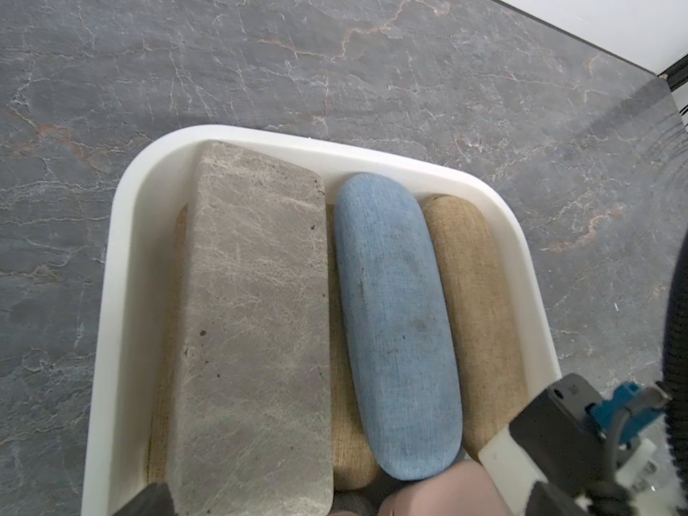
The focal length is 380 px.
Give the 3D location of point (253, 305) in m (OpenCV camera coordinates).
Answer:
(-0.040, 0.020, 0.170)

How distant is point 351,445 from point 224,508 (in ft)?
0.244

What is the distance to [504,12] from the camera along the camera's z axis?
51.3cm

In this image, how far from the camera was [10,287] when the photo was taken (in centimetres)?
20.1

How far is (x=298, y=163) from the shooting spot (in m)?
0.219

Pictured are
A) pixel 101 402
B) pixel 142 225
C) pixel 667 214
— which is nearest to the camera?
pixel 101 402

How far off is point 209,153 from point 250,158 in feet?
0.064

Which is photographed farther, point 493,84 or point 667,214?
point 667,214

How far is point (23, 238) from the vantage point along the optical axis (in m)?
0.211

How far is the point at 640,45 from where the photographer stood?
65.2 centimetres

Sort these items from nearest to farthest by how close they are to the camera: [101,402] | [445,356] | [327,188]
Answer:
[101,402] → [445,356] → [327,188]

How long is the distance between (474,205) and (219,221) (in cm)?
17.7

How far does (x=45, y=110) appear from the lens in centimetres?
24.0

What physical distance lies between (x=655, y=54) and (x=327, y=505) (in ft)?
2.850

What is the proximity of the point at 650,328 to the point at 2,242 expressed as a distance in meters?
0.560

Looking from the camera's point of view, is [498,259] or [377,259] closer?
[377,259]

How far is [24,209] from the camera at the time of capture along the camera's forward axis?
21.6cm

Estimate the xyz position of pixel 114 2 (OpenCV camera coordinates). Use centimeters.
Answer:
(-16.4, -17.0, 28.6)

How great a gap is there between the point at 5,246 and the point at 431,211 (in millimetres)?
243

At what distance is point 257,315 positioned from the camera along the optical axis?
0.555 feet

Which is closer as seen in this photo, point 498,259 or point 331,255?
point 331,255

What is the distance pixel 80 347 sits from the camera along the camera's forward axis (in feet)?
0.667

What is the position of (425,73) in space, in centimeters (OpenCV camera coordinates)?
(8.4, -17.7, 40.1)
